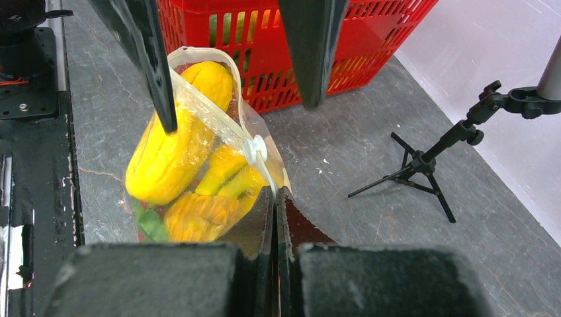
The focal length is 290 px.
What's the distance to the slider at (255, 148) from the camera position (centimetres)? About 15.2 cm.
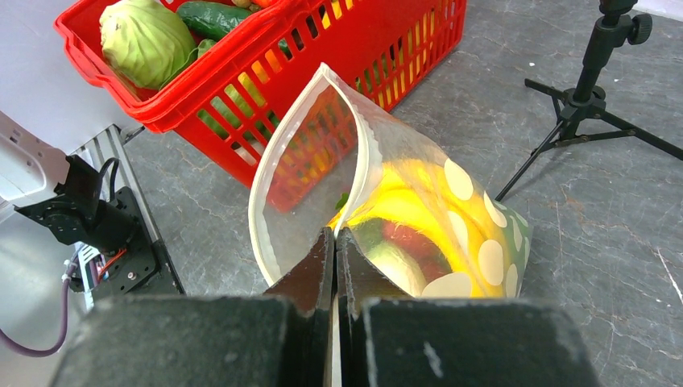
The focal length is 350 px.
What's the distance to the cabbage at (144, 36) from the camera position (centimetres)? About 35.6 cm.
